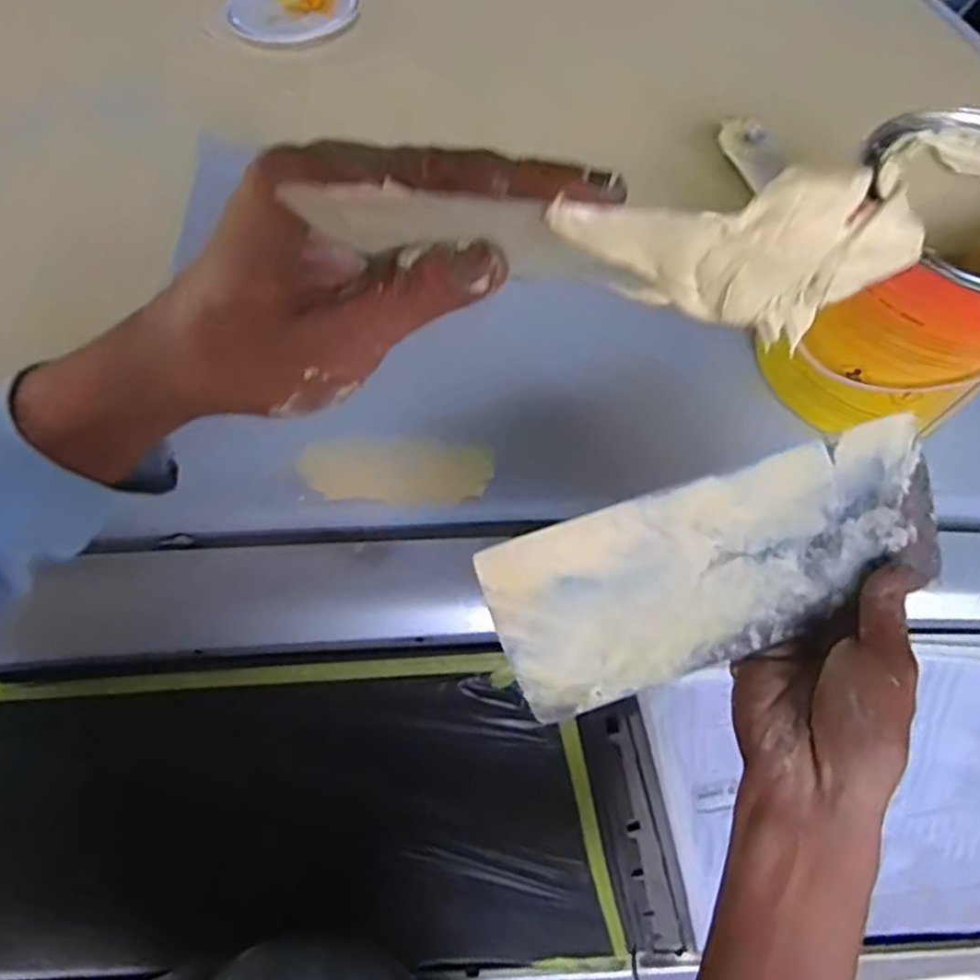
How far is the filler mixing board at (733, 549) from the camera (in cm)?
33.4
